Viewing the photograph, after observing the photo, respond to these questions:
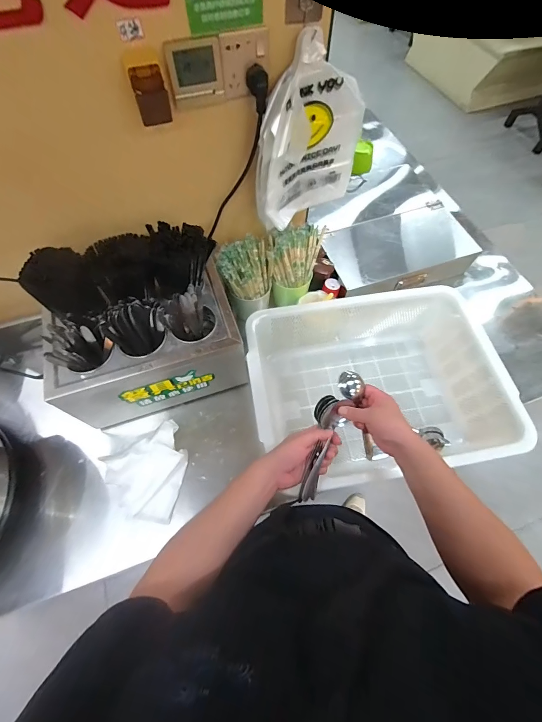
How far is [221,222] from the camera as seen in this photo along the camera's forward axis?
80.4 centimetres

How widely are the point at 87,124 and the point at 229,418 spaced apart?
2.189ft

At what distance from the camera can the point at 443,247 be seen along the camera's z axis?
1012 millimetres

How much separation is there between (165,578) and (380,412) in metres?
0.40

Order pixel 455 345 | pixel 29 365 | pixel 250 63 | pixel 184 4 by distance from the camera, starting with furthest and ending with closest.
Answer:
pixel 29 365 → pixel 455 345 → pixel 250 63 → pixel 184 4

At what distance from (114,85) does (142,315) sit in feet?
1.27

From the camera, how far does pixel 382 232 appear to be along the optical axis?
1.01m

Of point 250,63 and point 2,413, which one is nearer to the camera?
point 250,63

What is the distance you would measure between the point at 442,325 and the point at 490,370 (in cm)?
16.6

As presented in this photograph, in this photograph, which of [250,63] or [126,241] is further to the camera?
[126,241]

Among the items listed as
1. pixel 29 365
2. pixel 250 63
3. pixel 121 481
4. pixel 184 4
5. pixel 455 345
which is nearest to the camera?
pixel 184 4

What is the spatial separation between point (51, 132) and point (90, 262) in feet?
0.81

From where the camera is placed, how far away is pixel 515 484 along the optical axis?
1.52m

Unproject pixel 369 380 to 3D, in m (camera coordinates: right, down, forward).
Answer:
(0.269, 0.053, 0.881)

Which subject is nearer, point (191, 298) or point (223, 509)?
point (223, 509)

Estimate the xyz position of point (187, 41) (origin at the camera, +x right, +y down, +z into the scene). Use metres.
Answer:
(-0.131, -0.499, 0.506)

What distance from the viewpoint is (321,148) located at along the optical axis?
2.337 ft

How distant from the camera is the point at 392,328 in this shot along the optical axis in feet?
3.02

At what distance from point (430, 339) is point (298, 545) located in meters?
0.69

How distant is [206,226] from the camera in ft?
2.64

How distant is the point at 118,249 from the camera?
0.66 meters

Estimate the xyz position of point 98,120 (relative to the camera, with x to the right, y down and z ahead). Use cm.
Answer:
(-31.2, -43.5, 58.6)

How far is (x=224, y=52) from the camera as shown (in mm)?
533
